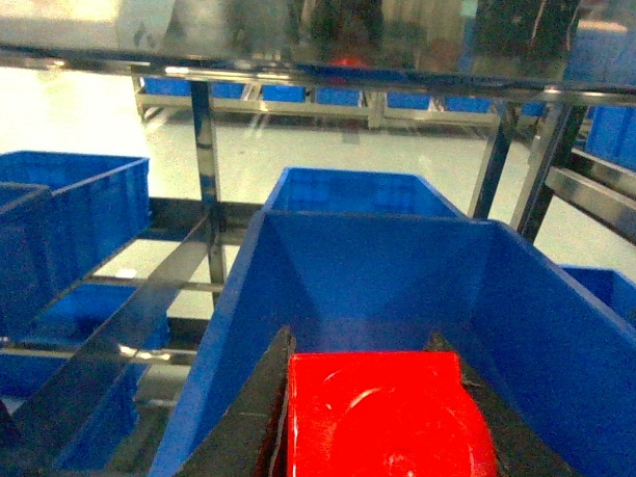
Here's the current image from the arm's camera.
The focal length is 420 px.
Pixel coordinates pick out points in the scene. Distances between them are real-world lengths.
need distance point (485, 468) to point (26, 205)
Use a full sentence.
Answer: The 3D distance between point (485, 468) and point (26, 205) comes to 62.8 cm.
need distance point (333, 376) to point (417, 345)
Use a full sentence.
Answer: The 3D distance between point (333, 376) and point (417, 345) comes to 55.3 cm.
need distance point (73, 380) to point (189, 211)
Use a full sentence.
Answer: The 3D distance between point (73, 380) and point (189, 211) comes to 61.7 cm.
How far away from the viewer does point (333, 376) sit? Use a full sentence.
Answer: The distance between the camera and point (333, 376) comes out to 7.0 cm.
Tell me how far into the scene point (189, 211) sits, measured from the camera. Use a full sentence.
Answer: Measured from the camera, point (189, 211) is 102.2 cm away.
